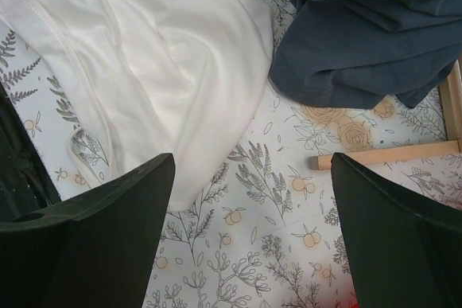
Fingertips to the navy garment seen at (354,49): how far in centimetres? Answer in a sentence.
Distance is 15.4 cm.
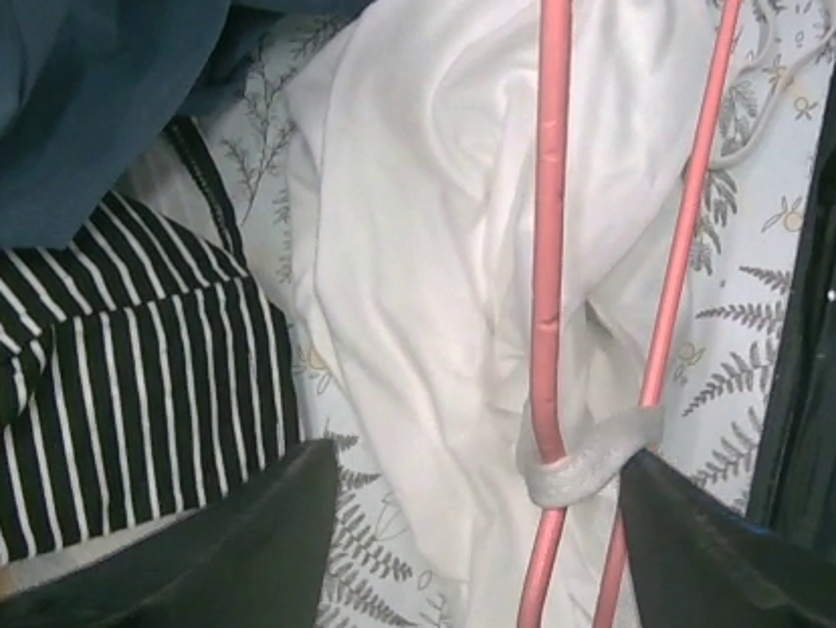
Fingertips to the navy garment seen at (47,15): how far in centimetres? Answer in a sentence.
Distance is 21.2 cm.
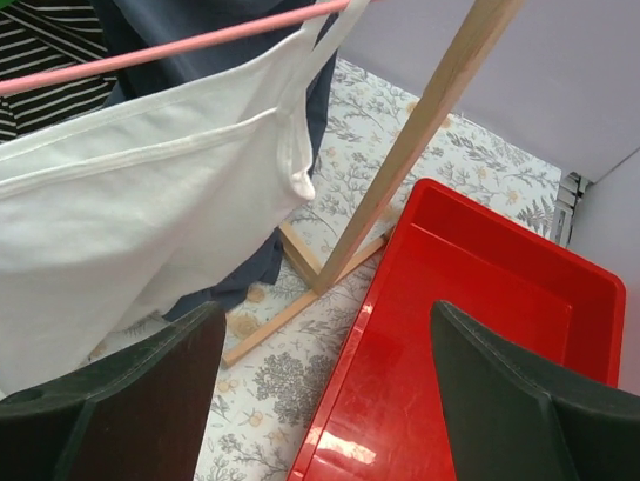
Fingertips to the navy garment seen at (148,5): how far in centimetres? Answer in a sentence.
Distance is 21.8 cm.
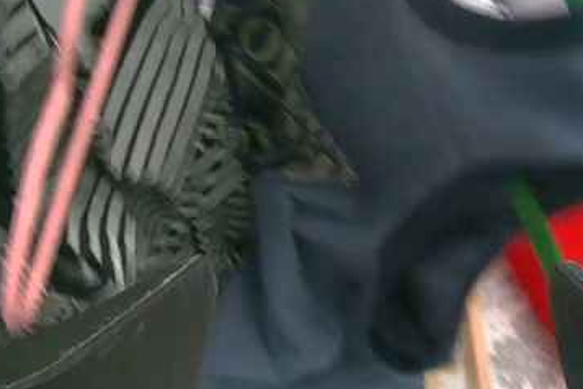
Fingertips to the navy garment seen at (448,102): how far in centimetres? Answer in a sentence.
Distance is 13.5 cm.
